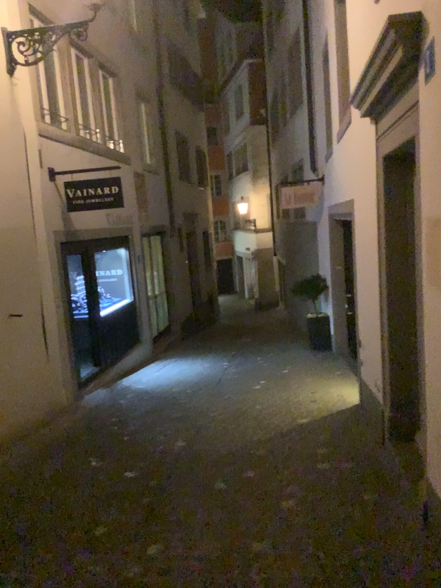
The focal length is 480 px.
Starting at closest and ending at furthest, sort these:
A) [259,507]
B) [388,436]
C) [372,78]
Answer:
[372,78] → [259,507] → [388,436]

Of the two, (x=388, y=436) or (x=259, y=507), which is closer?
(x=259, y=507)

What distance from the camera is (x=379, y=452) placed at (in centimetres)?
393

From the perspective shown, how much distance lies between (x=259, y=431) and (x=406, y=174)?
8.90 feet

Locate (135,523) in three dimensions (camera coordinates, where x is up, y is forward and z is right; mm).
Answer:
(-1506, 3082, -536)

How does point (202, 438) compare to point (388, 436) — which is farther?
point (202, 438)

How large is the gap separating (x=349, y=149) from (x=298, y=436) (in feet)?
8.81

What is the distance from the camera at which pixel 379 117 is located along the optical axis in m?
3.16

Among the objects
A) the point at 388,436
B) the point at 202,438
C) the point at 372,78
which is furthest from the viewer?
the point at 202,438

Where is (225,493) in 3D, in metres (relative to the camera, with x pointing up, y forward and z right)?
(-1.47, 3.44, 0.04)

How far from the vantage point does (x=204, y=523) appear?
304 centimetres

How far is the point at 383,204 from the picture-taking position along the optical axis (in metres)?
3.84

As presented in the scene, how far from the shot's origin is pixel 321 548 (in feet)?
8.73

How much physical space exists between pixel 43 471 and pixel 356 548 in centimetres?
249

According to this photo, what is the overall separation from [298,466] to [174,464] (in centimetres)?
102

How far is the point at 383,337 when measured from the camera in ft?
13.2

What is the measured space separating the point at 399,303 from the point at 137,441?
267cm

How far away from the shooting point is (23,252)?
478 cm

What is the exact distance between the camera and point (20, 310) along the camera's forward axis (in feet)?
15.5

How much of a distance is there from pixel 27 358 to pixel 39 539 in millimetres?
2212

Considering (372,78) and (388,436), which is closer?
(372,78)

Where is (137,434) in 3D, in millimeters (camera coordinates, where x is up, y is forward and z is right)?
(-1440, 4746, -802)

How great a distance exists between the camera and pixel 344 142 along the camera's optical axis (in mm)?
4504
